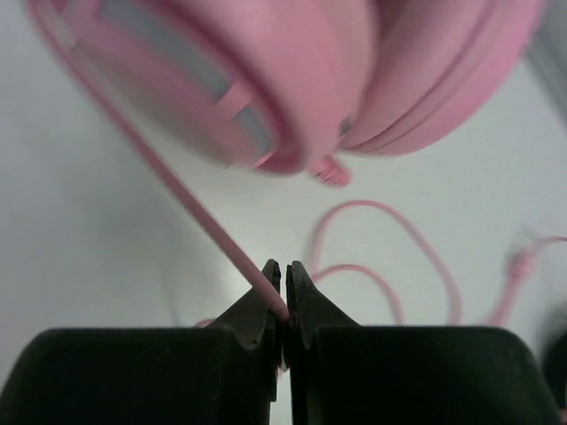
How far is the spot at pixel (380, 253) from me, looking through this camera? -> 0.349m
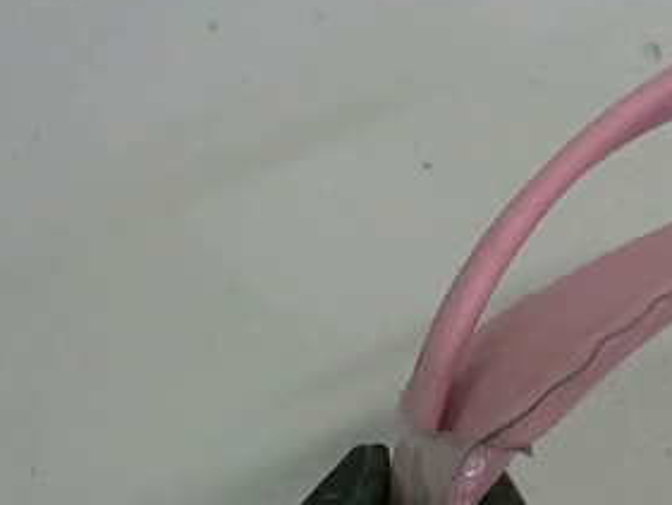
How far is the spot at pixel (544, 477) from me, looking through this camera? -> 0.339m
